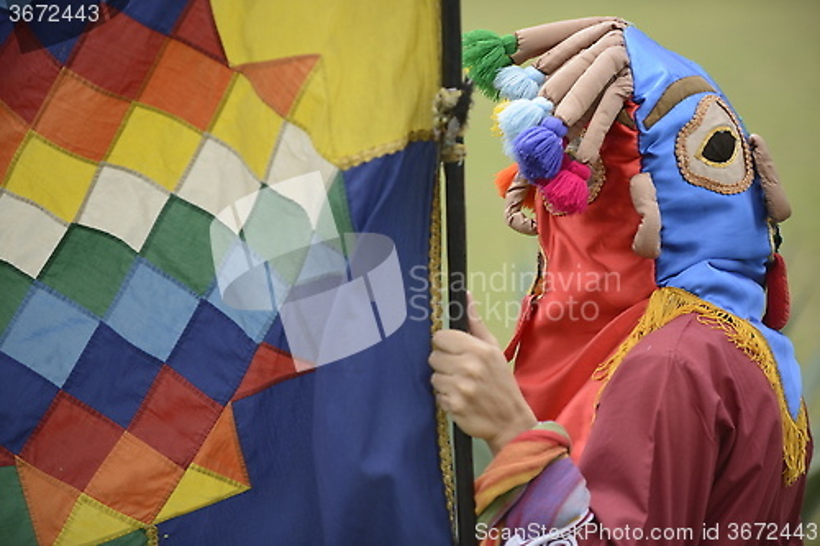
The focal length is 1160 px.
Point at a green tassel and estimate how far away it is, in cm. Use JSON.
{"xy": [486, 58], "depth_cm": 114.6}
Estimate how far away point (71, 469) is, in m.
0.899
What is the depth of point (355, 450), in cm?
86.8
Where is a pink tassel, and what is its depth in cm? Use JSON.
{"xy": [569, 187], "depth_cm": 103.7}
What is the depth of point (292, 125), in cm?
88.0
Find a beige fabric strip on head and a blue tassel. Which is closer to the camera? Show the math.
Beige fabric strip on head: pixel (550, 36), depth: about 115.3 cm
Blue tassel: pixel (540, 150), depth: about 100.9 cm
Comparison: 100.9 < 115.3
Closer: blue tassel
